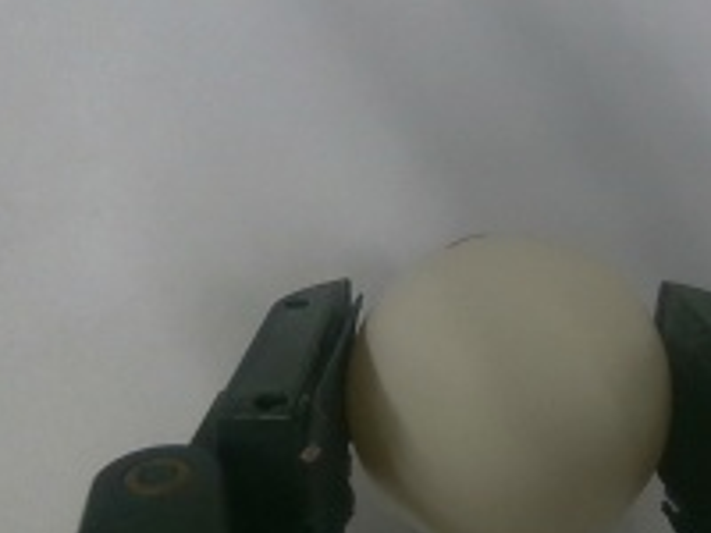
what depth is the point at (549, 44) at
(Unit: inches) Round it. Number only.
5
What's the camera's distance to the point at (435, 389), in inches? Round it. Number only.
3
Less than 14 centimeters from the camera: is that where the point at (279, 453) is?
yes
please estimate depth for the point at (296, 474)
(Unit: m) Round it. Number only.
0.06
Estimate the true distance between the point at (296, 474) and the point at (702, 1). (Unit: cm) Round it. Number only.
12
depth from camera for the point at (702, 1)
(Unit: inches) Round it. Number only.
5
